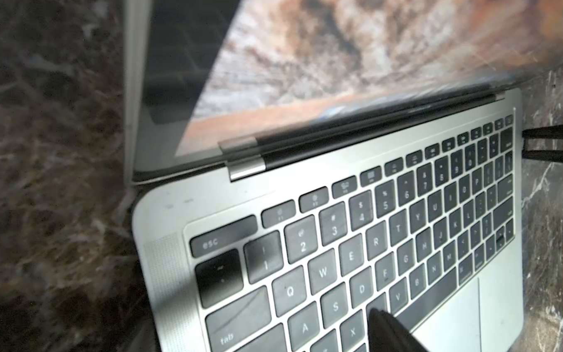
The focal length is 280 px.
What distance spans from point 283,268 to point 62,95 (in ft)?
0.313

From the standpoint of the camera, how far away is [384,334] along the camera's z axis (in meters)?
0.089

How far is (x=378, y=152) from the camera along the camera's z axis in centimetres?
15.1

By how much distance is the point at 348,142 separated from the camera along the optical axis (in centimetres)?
14.0

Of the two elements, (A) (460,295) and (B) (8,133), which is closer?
(B) (8,133)

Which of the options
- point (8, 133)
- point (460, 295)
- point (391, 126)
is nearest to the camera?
point (8, 133)

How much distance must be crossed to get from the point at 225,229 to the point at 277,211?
0.92 inches

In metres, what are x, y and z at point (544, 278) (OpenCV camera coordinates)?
(0.307, 0.112, 0.355)

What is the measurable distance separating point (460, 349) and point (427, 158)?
0.144 meters

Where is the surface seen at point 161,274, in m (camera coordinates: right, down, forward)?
(-0.040, 0.030, 0.091)

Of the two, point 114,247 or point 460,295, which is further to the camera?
point 460,295

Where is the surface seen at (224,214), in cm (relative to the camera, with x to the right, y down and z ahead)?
(-2.1, 1.3, 10.0)

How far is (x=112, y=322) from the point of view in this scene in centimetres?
9.0

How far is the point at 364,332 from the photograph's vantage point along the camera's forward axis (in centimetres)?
15.2

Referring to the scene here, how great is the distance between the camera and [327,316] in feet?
0.443

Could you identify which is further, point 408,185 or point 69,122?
point 408,185

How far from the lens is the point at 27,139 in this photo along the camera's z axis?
72 millimetres

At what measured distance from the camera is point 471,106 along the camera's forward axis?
8.27 inches

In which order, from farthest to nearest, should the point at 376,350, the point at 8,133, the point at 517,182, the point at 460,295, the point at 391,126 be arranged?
the point at 517,182
the point at 460,295
the point at 391,126
the point at 376,350
the point at 8,133

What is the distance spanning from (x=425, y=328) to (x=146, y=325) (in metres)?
0.177

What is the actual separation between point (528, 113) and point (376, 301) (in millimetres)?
259

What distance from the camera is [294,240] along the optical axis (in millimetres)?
121

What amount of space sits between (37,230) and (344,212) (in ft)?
0.387
